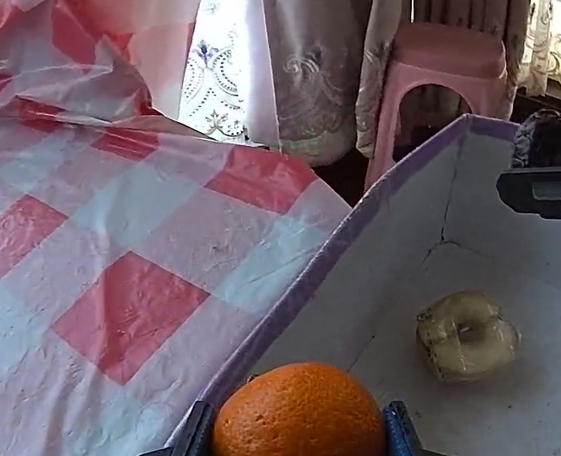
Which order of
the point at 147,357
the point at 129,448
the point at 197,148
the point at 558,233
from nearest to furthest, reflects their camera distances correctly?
the point at 129,448, the point at 147,357, the point at 197,148, the point at 558,233

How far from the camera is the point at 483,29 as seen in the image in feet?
4.241

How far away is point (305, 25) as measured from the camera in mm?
990

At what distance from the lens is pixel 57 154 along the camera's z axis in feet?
1.028

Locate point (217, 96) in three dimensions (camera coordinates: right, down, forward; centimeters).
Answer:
(-15.4, -32.3, 113.1)

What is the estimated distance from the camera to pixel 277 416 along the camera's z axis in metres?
0.098

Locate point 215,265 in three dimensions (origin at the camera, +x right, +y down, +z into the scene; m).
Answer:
(-0.030, 0.017, 0.216)

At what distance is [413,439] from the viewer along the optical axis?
0.311 ft

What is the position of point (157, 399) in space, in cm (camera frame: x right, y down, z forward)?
(-4.7, 6.3, 16.6)

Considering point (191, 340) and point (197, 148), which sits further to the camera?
point (197, 148)

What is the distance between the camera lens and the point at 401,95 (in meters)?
1.094

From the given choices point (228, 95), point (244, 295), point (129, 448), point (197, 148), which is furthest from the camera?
point (228, 95)

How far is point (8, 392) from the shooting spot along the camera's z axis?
17.2 centimetres

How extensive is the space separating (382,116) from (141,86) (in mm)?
936

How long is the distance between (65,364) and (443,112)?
149.8 centimetres

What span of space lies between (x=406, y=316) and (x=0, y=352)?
257mm

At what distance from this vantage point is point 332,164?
1306 mm

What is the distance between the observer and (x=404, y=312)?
32.4cm

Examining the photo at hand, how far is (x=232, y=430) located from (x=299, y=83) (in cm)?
107.8

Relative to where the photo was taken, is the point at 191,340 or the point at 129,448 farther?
the point at 191,340

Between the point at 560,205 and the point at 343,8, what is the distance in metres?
0.960

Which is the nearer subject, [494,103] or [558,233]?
[558,233]

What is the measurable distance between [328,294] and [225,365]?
0.074 m
